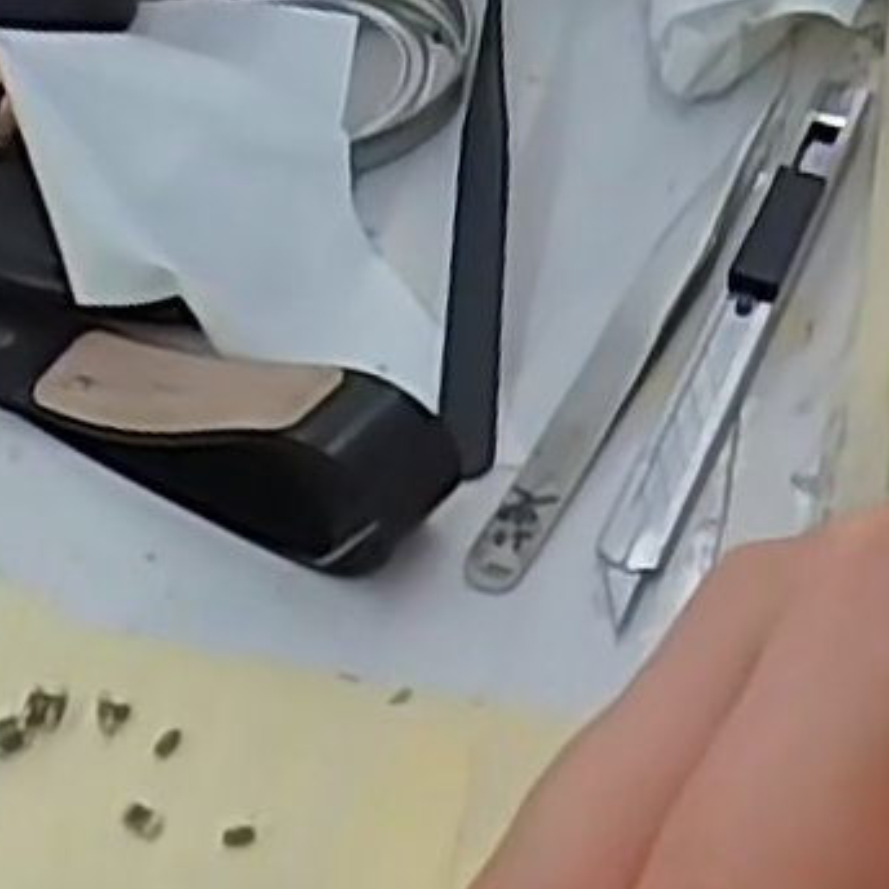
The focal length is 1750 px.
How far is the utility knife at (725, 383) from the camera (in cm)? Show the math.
Edges: (858, 79), (607, 607)
True span across the line of sight ≈ 10.6 cm
Apparent span = sqrt((858 - 607)^2 + (607 - 79)^2) = 585 px
Depth = focal length * true span / apparent span = 1750 * 10.6 / 585 = 31.7 cm
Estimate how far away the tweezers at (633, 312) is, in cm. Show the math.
Edges: (781, 86), (480, 590)
True span across the line of sight ≈ 10.4 cm
Apparent span = sqrt((781 - 480)^2 + (590 - 86)^2) = 587 px
Depth = focal length * true span / apparent span = 1750 * 10.4 / 587 = 31.0 cm
